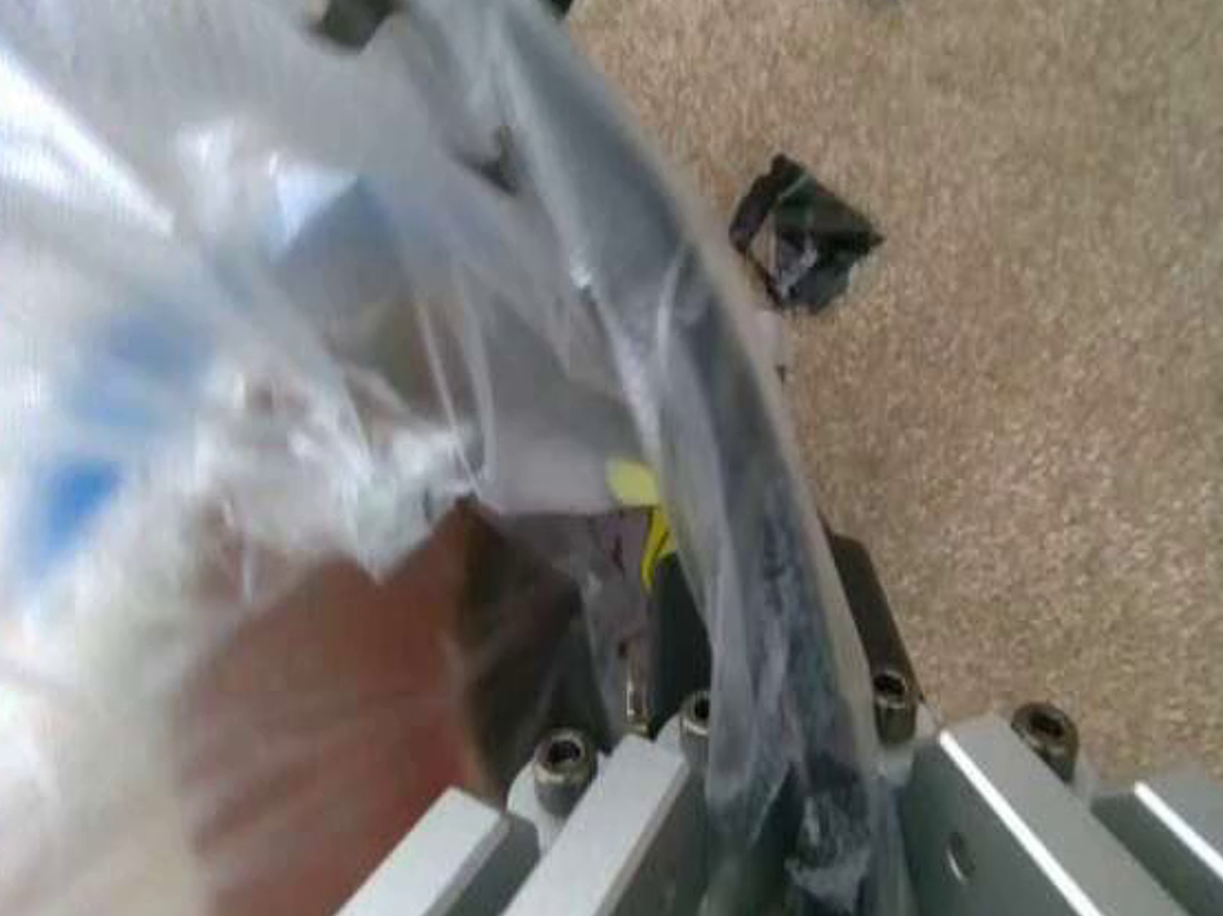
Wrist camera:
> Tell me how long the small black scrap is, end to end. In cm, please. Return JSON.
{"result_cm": 6.3}
